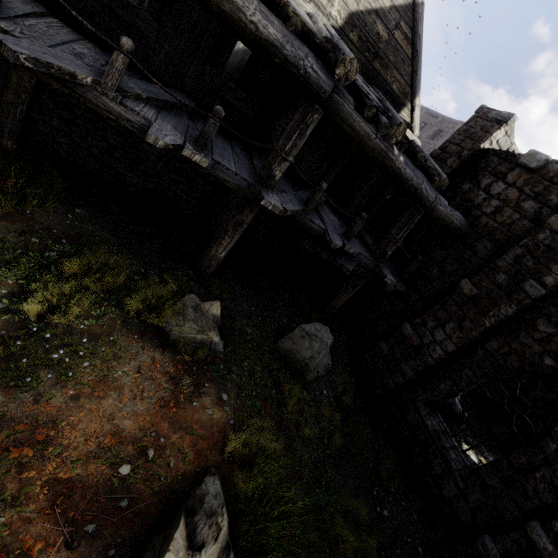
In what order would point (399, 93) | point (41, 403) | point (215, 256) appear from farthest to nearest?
point (399, 93) > point (215, 256) > point (41, 403)

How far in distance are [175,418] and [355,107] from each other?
8.23 meters

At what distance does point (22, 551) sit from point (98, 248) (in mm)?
4664

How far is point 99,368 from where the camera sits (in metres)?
3.92

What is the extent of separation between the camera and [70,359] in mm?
3806

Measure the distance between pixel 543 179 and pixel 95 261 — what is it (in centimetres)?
1094

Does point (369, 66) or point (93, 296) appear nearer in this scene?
point (93, 296)

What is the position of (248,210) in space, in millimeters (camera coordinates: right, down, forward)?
(-663, -1470, 6078)

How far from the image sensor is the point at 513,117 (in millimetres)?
8572

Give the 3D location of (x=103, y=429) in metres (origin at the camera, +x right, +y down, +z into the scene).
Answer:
(-2.14, 1.83, 3.45)

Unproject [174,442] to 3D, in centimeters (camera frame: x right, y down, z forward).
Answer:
(-141, 220, 383)

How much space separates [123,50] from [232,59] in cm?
1696

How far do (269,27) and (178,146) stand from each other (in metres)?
2.31

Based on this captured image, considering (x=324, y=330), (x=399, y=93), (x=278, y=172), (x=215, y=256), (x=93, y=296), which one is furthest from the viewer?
(x=399, y=93)

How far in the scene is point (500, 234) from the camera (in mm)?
7882

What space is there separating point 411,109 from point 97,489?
10.4 metres

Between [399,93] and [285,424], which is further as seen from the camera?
[399,93]

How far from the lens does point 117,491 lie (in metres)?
3.15

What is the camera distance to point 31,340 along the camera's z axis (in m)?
3.70

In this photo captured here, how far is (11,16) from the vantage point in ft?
12.9

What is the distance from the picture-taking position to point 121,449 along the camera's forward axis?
337 centimetres

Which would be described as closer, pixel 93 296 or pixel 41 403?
pixel 41 403

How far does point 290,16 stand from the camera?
4.56 meters
